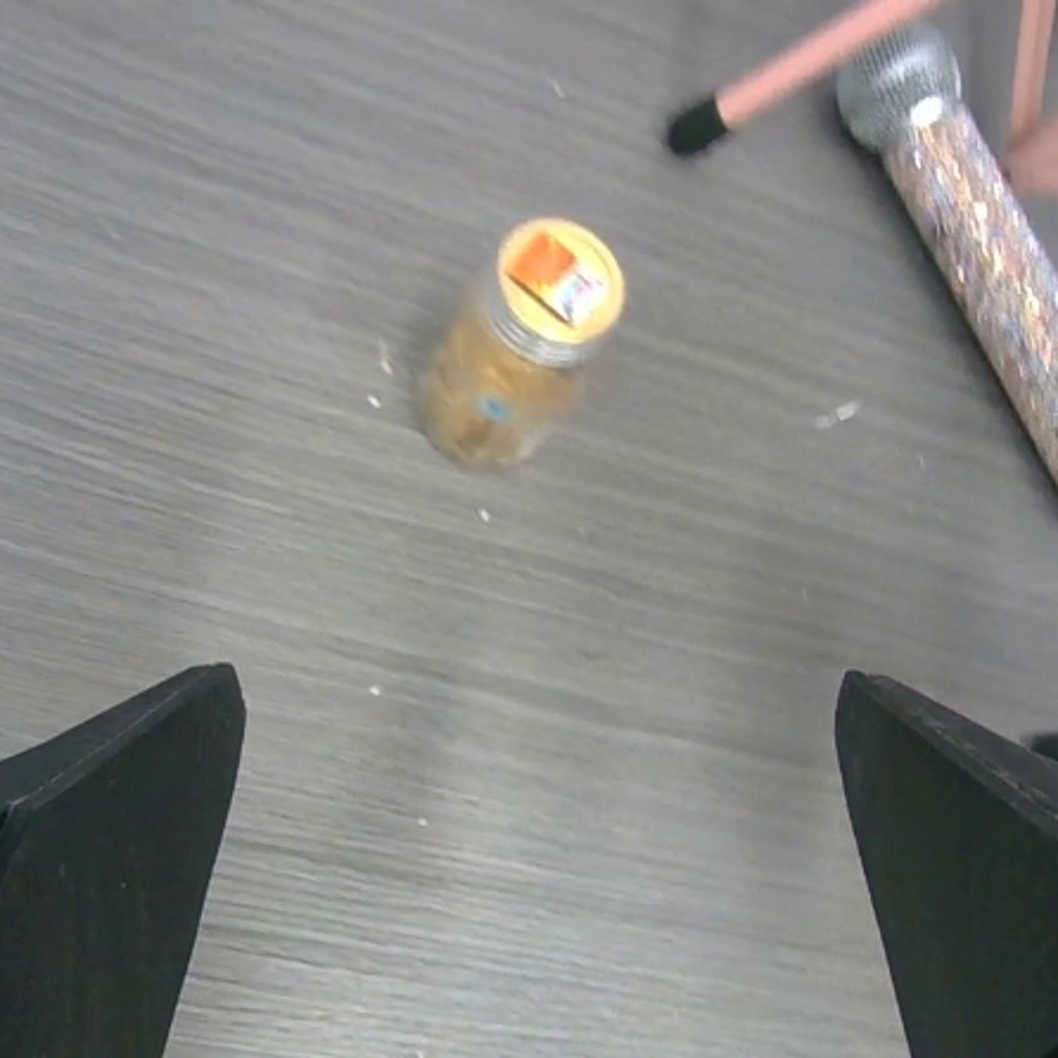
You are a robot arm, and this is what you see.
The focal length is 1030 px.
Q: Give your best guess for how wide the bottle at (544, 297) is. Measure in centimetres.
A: Somewhere near 4.2 centimetres.
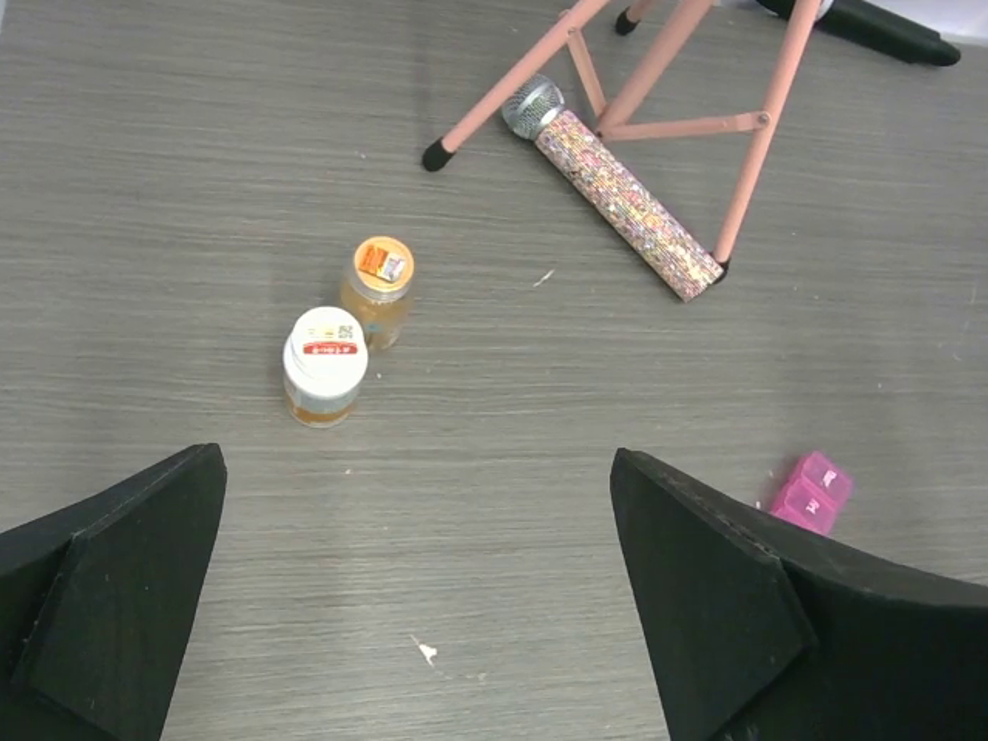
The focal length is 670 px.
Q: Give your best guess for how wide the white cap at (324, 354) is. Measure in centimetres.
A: Somewhere near 4.7 centimetres.
